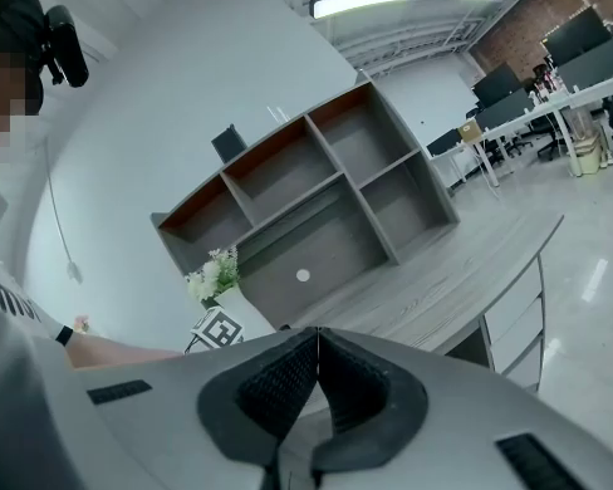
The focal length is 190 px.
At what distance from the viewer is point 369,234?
0.65m

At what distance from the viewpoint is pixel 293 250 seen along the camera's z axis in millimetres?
683

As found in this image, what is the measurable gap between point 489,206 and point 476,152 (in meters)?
1.77

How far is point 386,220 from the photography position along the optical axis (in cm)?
64.5

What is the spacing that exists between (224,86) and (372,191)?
74.2cm

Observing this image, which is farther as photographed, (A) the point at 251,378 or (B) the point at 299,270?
(B) the point at 299,270

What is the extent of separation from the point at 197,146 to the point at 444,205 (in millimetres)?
935

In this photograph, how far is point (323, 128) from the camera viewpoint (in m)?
0.61

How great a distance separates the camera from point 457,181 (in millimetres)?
2908

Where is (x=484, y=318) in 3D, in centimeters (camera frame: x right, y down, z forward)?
(33.0, 14.6, 26.1)

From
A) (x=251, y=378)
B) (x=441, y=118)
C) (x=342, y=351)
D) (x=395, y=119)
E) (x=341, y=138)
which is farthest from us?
(x=441, y=118)

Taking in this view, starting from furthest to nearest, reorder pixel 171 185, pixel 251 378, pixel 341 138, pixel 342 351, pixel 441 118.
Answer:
pixel 441 118 → pixel 171 185 → pixel 341 138 → pixel 342 351 → pixel 251 378

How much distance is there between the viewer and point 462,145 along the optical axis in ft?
6.44

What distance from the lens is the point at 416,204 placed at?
0.62 m

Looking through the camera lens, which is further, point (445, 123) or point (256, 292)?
point (445, 123)

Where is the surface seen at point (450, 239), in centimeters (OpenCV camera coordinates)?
(41.1, -1.2, 45.9)

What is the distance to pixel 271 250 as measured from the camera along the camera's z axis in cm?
68.7

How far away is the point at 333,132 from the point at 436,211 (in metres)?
0.47

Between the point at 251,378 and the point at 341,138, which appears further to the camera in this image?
the point at 341,138

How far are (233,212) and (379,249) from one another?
1.810ft

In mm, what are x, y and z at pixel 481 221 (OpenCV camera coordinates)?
(494, -60, 410)

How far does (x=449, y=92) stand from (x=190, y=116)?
478.9cm

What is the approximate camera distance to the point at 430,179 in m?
0.52
